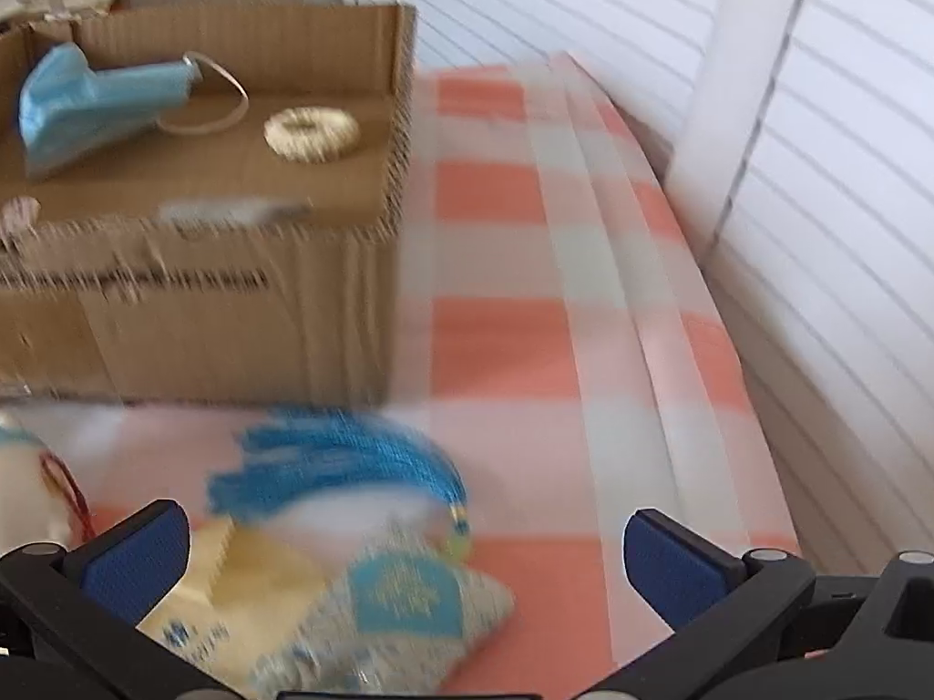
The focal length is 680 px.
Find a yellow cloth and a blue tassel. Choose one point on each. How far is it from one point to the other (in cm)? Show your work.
Yellow cloth: at (247, 590), depth ≈ 18.6 cm
Blue tassel: at (297, 454), depth ≈ 22.4 cm
Offset across the image ≈ 3.6 cm
Depth offset = 22.4 - 18.6 = 3.8 cm
Straight-line distance = sqrt(offset across the image^2 + depth offset^2) = sqrt(3.6^2 + 3.8^2) = 5.2 cm
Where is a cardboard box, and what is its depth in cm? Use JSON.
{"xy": [100, 302], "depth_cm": 19.6}
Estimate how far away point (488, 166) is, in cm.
35.9
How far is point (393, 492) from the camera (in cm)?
21.7
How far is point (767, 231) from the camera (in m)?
0.322
